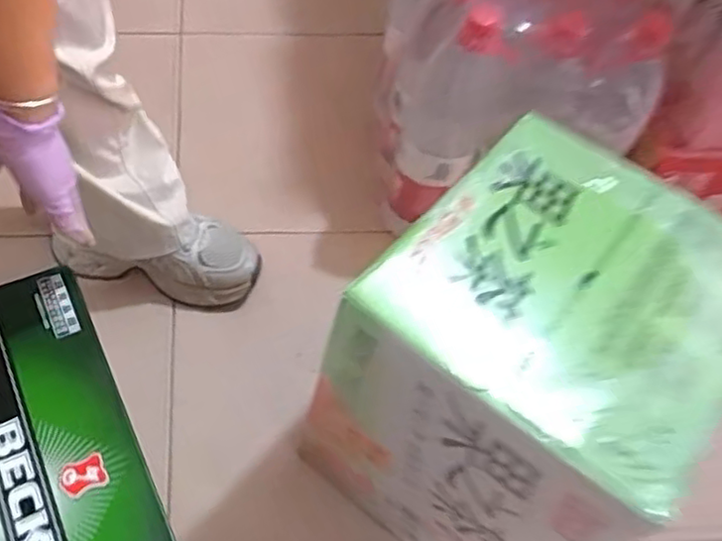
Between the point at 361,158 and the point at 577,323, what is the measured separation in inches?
21.95

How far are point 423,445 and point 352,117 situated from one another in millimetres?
605

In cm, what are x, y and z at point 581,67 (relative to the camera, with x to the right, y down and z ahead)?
(21.8, -20.5, 71.4)

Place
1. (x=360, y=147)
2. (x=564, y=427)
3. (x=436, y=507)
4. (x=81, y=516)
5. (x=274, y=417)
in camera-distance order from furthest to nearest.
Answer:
(x=360, y=147) > (x=274, y=417) > (x=436, y=507) > (x=81, y=516) > (x=564, y=427)

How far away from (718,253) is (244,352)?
0.50m

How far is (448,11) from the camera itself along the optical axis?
0.74 metres

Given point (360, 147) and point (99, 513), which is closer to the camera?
point (99, 513)

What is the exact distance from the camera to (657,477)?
16.18 inches

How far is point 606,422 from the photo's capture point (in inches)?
16.98

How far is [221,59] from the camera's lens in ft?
3.44

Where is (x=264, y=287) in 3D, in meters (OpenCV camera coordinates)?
(-0.122, 0.022, 0.816)

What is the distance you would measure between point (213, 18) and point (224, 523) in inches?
45.66

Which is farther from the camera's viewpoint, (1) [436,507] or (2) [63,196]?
(1) [436,507]

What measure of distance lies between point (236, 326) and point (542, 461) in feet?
1.55

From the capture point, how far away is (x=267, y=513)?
0.74 metres

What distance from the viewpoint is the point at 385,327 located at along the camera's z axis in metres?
0.43

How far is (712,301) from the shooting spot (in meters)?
0.50

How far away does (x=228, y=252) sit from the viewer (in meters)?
0.76

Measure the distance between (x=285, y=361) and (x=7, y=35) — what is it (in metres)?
0.51

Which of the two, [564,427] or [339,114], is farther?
[339,114]

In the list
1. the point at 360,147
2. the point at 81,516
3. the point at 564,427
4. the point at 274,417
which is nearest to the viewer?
the point at 564,427

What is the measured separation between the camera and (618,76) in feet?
2.42

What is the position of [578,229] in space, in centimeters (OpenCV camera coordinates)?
(15.1, -2.9, 50.0)
